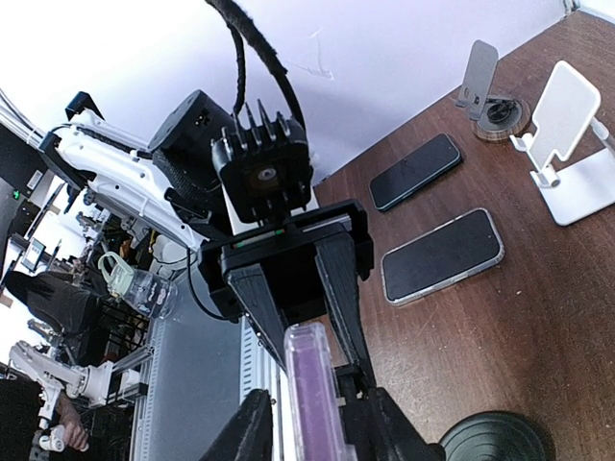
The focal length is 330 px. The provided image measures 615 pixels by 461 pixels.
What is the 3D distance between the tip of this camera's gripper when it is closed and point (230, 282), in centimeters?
8.4

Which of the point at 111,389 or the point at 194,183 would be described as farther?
the point at 111,389

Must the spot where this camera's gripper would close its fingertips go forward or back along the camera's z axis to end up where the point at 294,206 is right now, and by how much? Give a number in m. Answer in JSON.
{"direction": "forward", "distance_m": 0.058}

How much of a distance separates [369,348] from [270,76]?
18.08 inches

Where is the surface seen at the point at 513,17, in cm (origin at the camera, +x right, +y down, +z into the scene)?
(37.7, -39.4, 44.0)

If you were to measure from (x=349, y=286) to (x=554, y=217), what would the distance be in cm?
26.8

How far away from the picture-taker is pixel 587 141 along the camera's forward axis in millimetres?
284

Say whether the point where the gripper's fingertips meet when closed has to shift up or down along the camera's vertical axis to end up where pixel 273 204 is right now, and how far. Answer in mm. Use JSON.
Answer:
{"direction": "up", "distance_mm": 65}

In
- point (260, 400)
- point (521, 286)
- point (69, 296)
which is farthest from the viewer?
point (69, 296)

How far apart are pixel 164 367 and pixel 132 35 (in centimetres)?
69.9

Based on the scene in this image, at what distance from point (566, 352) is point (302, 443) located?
10.92 inches

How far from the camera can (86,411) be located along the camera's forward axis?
0.805 meters

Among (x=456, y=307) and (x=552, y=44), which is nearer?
(x=456, y=307)

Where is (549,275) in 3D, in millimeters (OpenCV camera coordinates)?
(234, 46, 261)

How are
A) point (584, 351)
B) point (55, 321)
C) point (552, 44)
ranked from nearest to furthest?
point (584, 351) < point (552, 44) < point (55, 321)

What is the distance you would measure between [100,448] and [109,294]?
2.547 meters

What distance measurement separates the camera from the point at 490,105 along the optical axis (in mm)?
402

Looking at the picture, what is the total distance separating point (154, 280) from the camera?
2.522ft

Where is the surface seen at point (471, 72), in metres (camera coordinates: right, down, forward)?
(0.212, -0.208, 0.365)

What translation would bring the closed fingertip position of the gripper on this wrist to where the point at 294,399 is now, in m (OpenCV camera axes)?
(-0.006, -0.014, -0.022)

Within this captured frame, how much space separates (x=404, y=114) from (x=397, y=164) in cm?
16.5

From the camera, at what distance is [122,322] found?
2.601 meters

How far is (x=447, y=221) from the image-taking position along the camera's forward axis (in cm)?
38.2

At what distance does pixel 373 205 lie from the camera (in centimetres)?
49.1

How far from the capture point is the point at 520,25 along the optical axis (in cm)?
44.8

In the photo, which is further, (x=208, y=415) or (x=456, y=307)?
(x=208, y=415)

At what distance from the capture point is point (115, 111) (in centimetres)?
53.1
